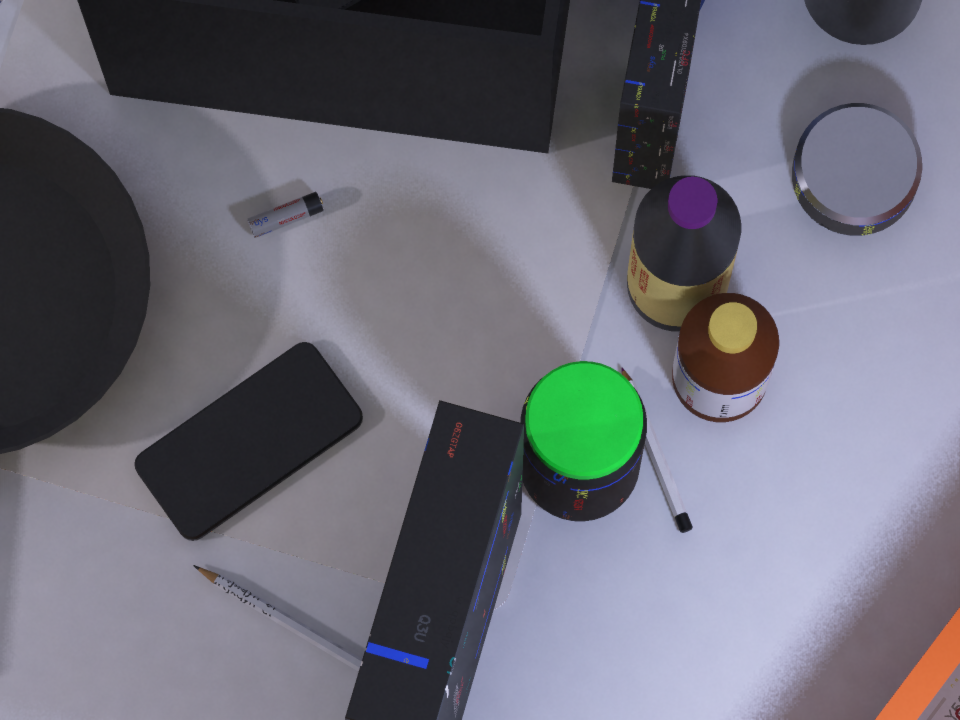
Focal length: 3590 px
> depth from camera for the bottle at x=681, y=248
about 2.24 meters
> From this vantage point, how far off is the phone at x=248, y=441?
about 2.37 meters
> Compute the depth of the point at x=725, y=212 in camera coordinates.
about 2.25 meters
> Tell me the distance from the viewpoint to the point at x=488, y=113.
about 2.35 meters
